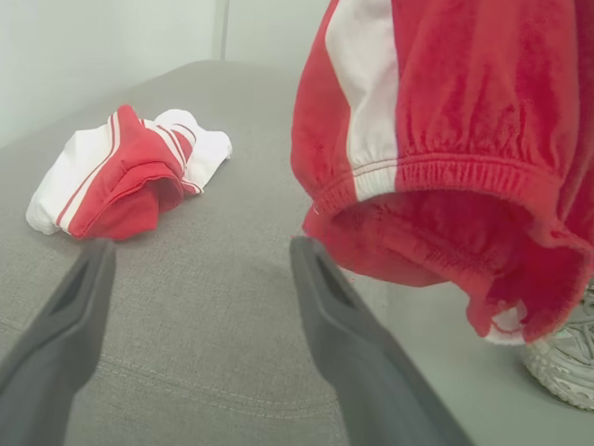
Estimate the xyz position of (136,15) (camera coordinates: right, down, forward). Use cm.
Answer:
(-38.0, -50.2, 99.4)

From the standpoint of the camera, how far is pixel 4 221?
38.2 centimetres

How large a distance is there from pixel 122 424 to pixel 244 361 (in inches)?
3.95

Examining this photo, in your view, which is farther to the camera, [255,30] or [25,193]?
[255,30]

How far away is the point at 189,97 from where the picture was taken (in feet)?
2.601

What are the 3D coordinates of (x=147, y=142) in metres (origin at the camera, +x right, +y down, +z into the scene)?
(-0.136, -0.075, 0.388)

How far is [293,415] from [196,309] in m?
0.105

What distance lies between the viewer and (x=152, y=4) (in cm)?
105.4

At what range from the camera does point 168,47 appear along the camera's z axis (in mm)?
1208

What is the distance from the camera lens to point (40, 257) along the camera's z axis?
1.155 ft

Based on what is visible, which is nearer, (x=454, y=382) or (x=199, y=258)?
(x=199, y=258)

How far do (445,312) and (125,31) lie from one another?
37.13 inches

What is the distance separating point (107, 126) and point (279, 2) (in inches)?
47.24

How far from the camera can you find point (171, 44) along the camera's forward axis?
121.7 centimetres

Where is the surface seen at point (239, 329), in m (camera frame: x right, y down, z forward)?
(-0.043, 0.081, 0.334)

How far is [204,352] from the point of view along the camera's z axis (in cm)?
31.8

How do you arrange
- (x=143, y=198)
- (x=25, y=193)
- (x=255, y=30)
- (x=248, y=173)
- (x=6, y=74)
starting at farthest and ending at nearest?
(x=255, y=30), (x=6, y=74), (x=248, y=173), (x=25, y=193), (x=143, y=198)

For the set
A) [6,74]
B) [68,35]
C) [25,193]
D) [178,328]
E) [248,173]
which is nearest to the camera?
[178,328]

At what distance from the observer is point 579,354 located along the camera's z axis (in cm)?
79.0

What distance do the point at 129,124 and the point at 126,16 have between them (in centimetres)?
70.0

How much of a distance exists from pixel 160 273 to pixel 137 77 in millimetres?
895

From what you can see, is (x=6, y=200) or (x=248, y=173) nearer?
(x=6, y=200)

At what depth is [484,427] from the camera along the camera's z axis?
2.388 feet
